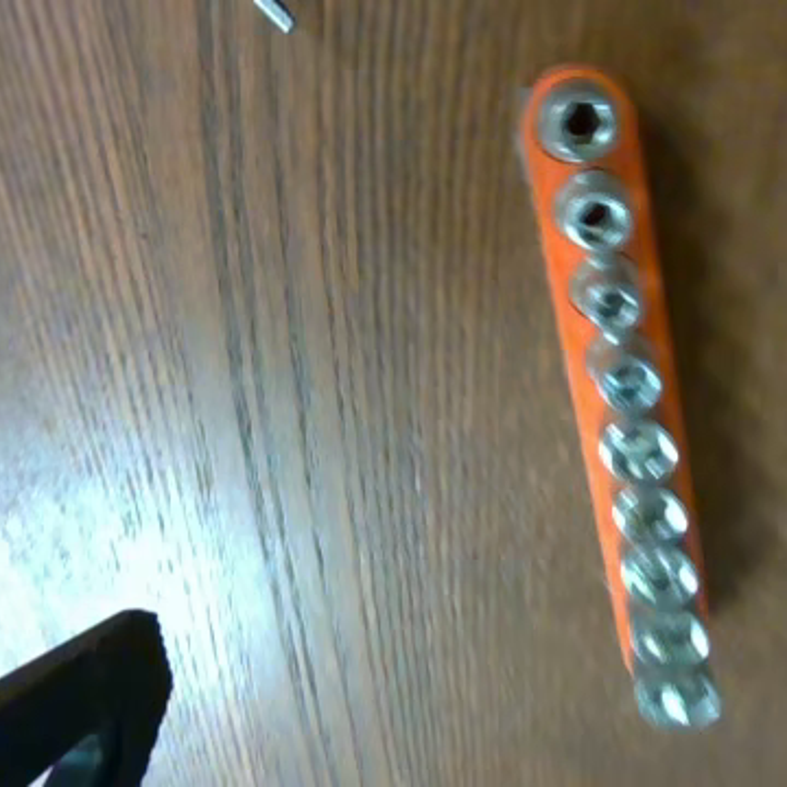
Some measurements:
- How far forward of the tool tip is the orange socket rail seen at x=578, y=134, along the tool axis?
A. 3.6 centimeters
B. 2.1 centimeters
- A
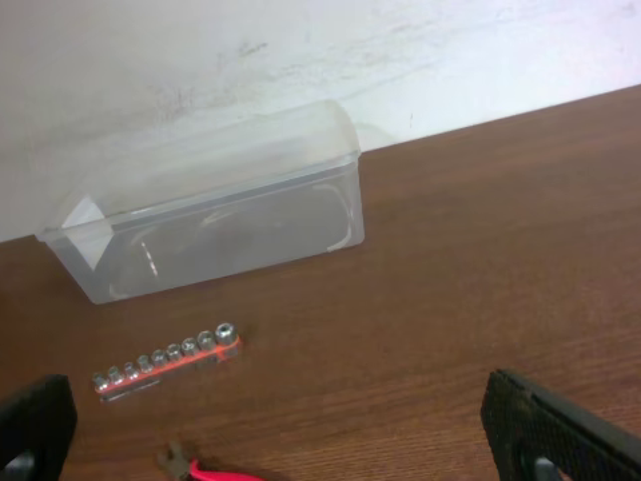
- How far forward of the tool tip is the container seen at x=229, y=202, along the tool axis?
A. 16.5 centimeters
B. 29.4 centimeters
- B
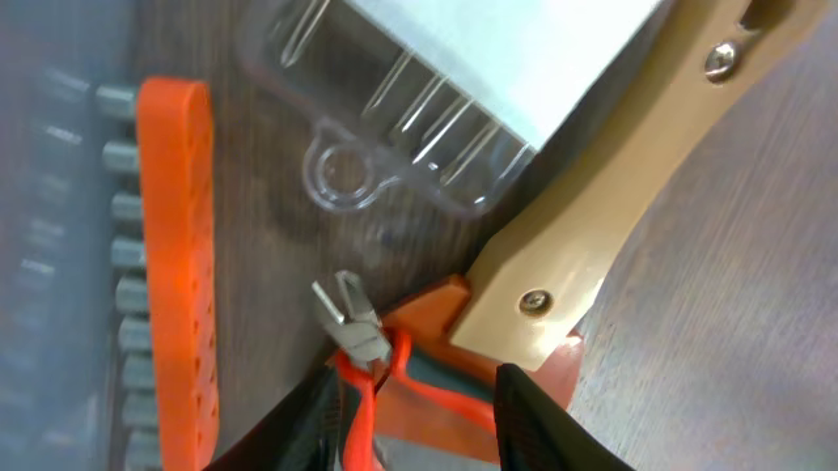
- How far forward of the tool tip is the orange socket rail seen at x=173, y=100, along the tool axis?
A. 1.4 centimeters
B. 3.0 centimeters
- B
